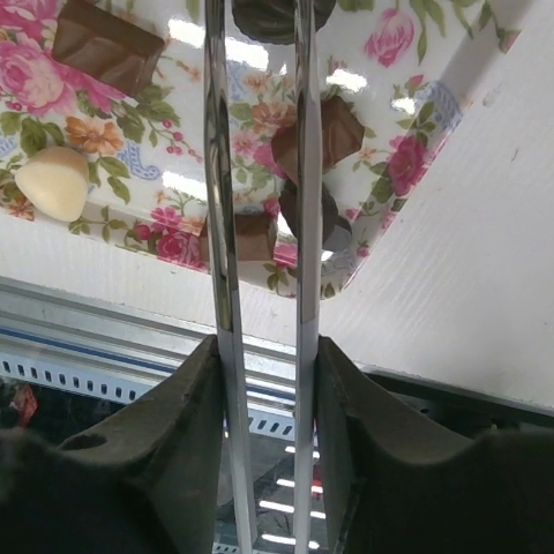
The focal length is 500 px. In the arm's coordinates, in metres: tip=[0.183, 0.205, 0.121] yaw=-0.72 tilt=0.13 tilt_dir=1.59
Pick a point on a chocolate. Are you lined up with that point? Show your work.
Chocolate: at (103, 46)
Where the gripper would land: (289, 179)
Error right in the image: about -0.067 m
Error up in the image: about 0.053 m
Image right, in the arm's axes = (cos(yaw), sin(yaw)) = (cos(-0.72), sin(-0.72)) = (0.752, -0.659)
Image up, in the arm's axes = (-sin(yaw), cos(yaw)) = (0.659, 0.752)
Move = error right * image right + error up * image up = -0.067 * (0.752, -0.659) + 0.053 * (0.659, 0.752) = (-0.015, 0.084) m
Goal = tip + move = (0.183, 0.205) + (-0.015, 0.084) = (0.168, 0.289) m
Length of the move = sqrt((-0.015)^2 + 0.084^2) = 0.085 m
Lined up (within 0.02 m)? 0.085 >= 0.02, so no
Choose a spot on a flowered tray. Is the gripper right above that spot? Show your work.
Flowered tray: at (0, 103)
Where the gripper would land: (289, 179)
Error right in the image: about -0.125 m
Error up in the image: about 0.023 m
Image right, in the arm's axes = (cos(yaw), sin(yaw)) = (cos(-0.72), sin(-0.72)) = (0.752, -0.659)
Image up, in the arm's axes = (-sin(yaw), cos(yaw)) = (0.659, 0.752)
Move = error right * image right + error up * image up = -0.125 * (0.752, -0.659) + 0.023 * (0.659, 0.752) = (-0.079, 0.100) m
Goal = tip + move = (0.183, 0.205) + (-0.079, 0.100) = (0.104, 0.305) m
Length of the move = sqrt((-0.079)^2 + 0.100^2) = 0.127 m
Lined up (within 0.02 m)? 0.127 >= 0.02, so no
